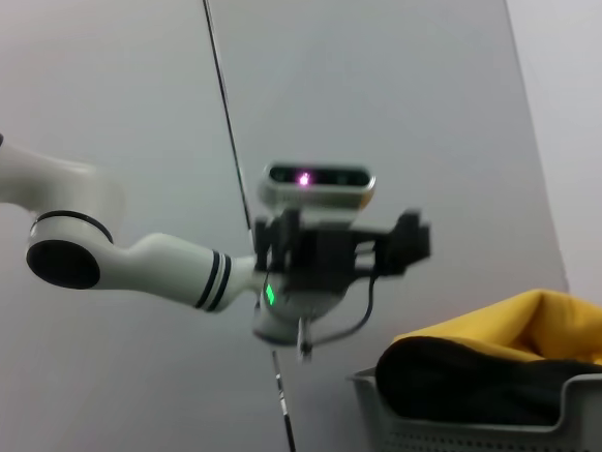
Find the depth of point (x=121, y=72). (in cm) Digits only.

78.3

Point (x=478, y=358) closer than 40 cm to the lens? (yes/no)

No

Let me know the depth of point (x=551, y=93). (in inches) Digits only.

31.2

